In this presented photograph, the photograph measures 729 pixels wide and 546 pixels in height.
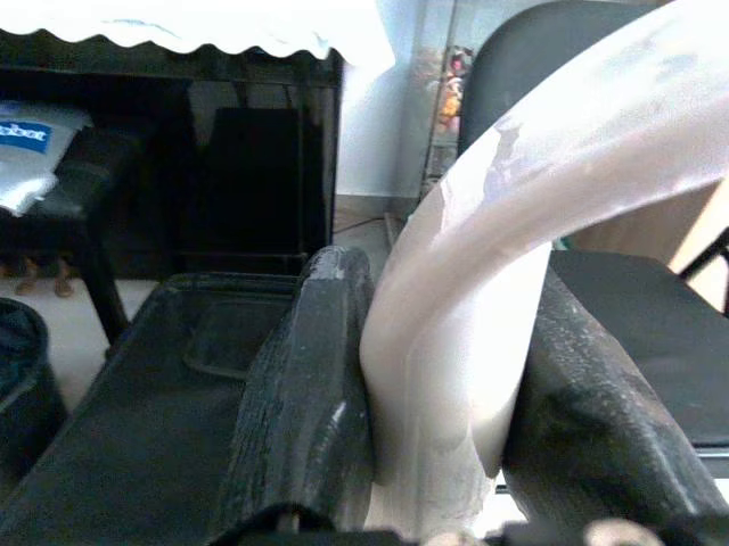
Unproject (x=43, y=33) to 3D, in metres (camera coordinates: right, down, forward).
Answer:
(-0.366, -0.273, 0.529)

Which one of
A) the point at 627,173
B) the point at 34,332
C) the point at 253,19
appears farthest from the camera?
the point at 34,332

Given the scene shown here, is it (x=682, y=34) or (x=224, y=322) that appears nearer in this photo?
(x=682, y=34)

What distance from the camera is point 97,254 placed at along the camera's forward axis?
69.7 centimetres

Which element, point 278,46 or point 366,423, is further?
point 278,46

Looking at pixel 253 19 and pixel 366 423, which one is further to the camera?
pixel 253 19

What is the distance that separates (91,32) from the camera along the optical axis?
1.715 ft

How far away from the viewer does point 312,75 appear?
574 millimetres

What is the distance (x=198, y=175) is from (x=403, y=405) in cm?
92.4

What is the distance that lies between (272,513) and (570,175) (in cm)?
6.5

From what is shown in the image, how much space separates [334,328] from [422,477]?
2.5cm

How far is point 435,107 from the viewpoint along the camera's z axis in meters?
1.001

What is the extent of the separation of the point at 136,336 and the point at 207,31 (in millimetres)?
477

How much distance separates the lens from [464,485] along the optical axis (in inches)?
2.62

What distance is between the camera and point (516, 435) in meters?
0.065

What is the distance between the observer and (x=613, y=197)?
0.207 ft

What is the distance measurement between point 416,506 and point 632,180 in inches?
2.20

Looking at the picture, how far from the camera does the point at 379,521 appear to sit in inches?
2.90

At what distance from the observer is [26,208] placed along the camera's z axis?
0.592m

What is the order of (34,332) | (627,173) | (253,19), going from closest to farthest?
1. (627,173)
2. (253,19)
3. (34,332)

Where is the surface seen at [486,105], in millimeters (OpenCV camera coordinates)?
(152, -204, 567)

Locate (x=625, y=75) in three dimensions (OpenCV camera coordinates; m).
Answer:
(0.037, -0.028, 0.065)

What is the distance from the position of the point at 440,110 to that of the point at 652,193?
99.3 centimetres
